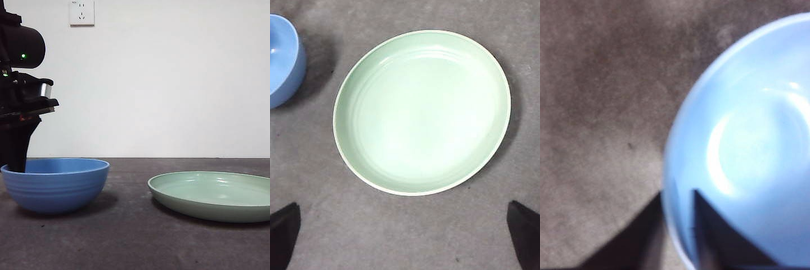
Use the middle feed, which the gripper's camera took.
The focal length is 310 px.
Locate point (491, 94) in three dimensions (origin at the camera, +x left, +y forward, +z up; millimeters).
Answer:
(-95, 348, 45)

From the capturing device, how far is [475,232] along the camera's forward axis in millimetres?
312

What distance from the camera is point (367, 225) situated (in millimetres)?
342

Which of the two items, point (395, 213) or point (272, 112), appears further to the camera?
point (272, 112)

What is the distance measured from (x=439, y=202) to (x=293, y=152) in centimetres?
19.7

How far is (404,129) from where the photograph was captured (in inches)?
14.43

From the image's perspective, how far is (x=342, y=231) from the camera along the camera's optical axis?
346 millimetres

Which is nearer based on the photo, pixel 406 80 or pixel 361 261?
pixel 361 261

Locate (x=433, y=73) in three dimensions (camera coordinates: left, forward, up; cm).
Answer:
(-3.5, 38.1, 7.5)

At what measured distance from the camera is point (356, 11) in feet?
1.505

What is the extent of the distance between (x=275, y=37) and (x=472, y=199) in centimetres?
34.4

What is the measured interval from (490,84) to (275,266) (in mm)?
300

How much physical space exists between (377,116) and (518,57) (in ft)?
0.591

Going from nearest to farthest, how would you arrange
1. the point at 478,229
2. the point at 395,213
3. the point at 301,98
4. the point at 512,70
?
the point at 478,229, the point at 395,213, the point at 512,70, the point at 301,98

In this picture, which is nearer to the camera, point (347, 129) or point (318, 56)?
point (347, 129)

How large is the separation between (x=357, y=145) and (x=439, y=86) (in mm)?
121

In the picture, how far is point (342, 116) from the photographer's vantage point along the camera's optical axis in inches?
14.88

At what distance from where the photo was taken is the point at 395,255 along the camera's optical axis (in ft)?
1.059

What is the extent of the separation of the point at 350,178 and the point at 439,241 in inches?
4.94

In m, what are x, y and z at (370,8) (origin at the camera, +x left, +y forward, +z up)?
(0.050, 0.454, 0.181)

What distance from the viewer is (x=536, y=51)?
1.202ft

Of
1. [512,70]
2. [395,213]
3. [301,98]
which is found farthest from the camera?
[301,98]

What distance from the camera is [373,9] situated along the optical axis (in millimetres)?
452
